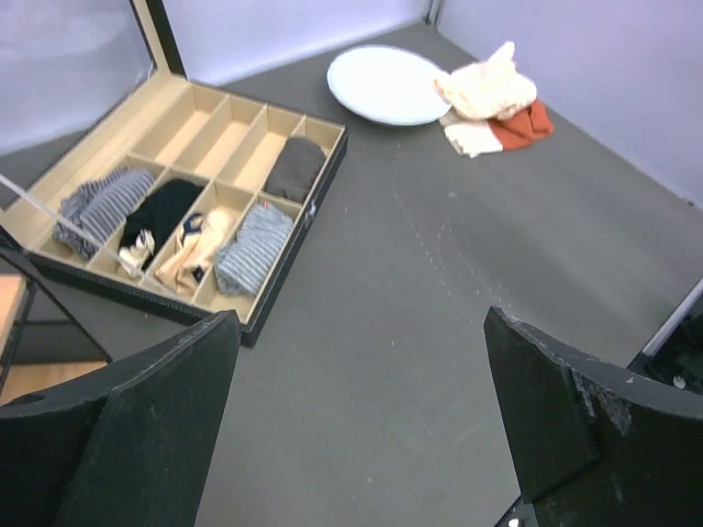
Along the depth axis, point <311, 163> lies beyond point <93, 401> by 477 mm.
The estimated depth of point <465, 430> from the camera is 437 mm.
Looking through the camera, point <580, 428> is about 83 mm away.
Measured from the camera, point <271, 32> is 729 mm away.
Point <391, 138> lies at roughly 678 mm from the camera.
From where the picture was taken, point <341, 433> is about 421 mm away.
